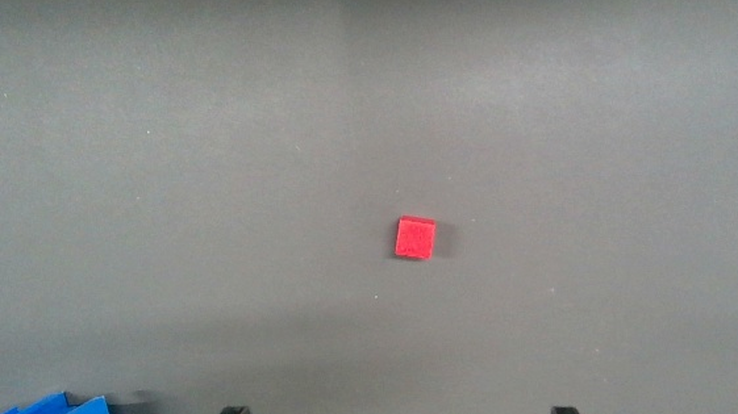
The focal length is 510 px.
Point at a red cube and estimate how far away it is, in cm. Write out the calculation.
Position in the image: (416, 231)
Edge pixels: (412, 256), (418, 217)
Span in the image = √((418 − 412)² + (256 − 217)²) = 39 px
True span ≈ 4.1 cm
Depth = focal length × true span ÷ span in the image = 510 × 4.1 ÷ 39 = 53.6 cm
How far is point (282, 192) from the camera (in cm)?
54.0
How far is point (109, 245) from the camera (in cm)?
55.1
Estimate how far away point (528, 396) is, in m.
0.576
